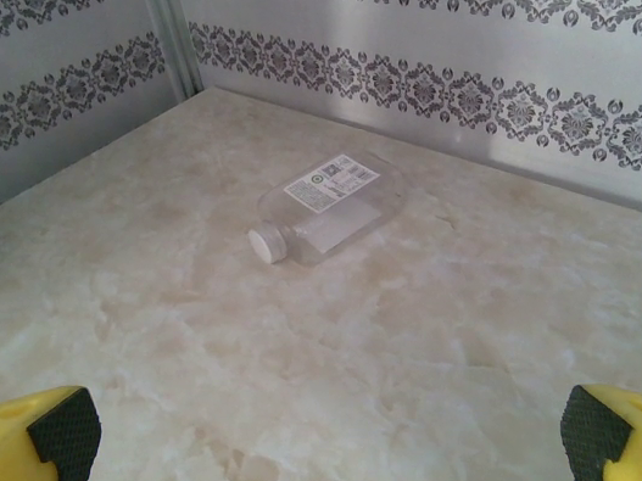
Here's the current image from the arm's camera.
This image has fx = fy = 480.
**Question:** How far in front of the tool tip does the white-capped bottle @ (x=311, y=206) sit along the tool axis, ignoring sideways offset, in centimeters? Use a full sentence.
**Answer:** Counting only the direction the gripper points, the white-capped bottle @ (x=311, y=206) is ahead of the jaw tips by 36.6 cm.

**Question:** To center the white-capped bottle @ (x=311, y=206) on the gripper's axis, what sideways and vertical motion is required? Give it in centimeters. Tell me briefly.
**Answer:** Shift 1.7 cm left and 11.3 cm down.

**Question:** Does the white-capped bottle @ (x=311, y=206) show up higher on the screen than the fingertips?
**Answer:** Yes.

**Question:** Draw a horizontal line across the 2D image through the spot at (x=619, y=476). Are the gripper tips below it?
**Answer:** No.

